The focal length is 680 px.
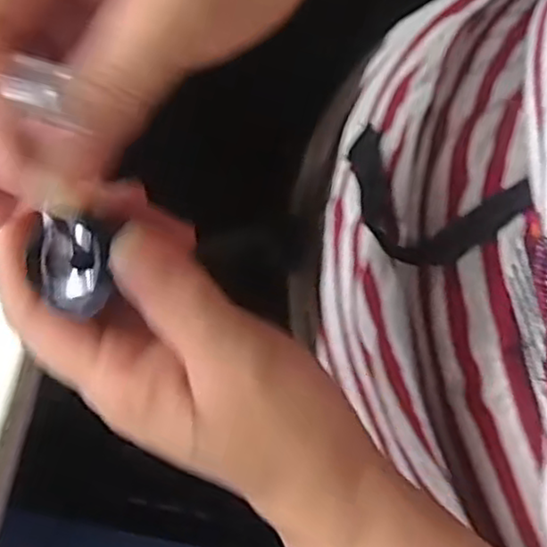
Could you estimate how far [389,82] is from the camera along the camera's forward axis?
0.36 metres

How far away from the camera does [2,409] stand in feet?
0.81

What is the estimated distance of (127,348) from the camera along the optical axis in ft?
0.66

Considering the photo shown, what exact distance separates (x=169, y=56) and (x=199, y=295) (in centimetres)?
7.1

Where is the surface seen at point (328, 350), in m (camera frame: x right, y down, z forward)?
(0.028, 0.037, 0.378)

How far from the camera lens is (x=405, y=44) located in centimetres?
37.3

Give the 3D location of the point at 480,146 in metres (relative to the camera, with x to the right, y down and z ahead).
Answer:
(0.084, -0.053, 0.279)

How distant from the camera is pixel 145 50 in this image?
14.7cm

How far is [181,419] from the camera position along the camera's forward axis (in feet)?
0.66

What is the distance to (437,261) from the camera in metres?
0.29

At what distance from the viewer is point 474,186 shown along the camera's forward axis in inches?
10.90

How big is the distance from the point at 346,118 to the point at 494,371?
0.16 meters

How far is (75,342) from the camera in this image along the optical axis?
198 millimetres

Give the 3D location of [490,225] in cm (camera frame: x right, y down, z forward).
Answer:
(8.3, -2.1, 27.2)
